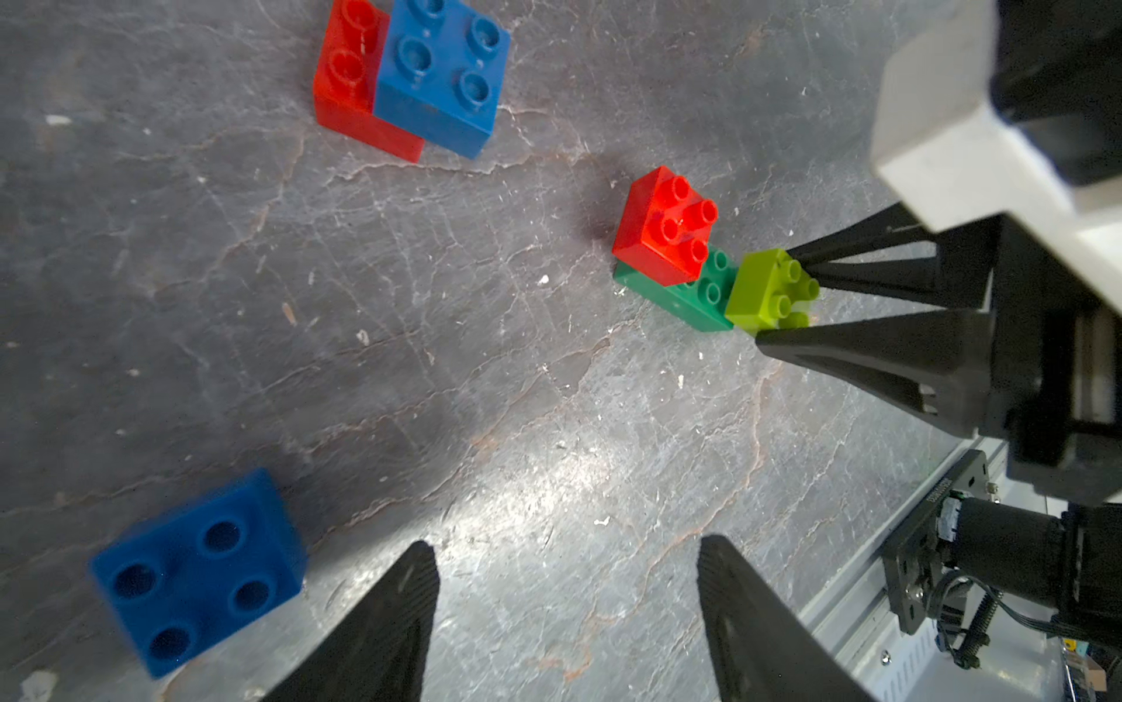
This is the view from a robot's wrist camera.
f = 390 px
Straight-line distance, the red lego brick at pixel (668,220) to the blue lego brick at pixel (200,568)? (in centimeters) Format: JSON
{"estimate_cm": 16.6}
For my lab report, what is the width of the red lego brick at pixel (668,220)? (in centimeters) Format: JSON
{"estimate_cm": 3.5}
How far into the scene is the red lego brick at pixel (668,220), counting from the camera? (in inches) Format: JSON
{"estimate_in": 5.8}
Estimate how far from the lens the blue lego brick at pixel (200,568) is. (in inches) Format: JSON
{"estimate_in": 3.7}
